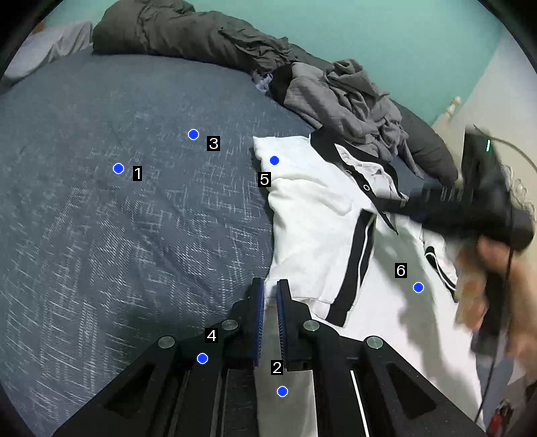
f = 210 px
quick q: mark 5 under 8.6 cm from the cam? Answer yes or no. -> no
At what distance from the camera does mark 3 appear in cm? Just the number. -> 20.3
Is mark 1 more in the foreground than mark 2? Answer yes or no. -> no
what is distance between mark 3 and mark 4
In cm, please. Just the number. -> 21.7
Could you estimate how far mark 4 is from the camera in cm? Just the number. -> 5.7
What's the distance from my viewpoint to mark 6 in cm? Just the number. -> 20.9
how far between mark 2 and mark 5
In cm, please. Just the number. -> 19.9
